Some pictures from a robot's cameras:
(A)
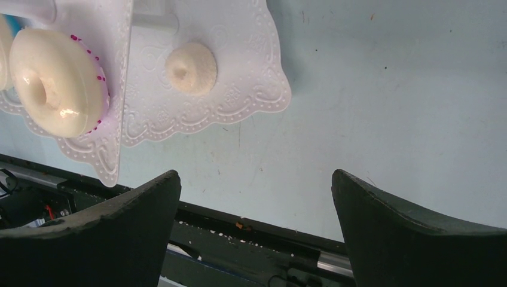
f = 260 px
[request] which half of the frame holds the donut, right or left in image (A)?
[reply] left
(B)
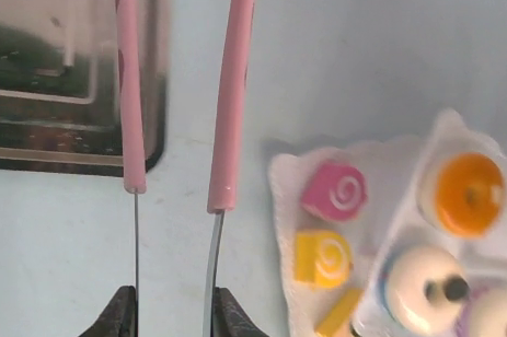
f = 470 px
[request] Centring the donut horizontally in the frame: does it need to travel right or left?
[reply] left
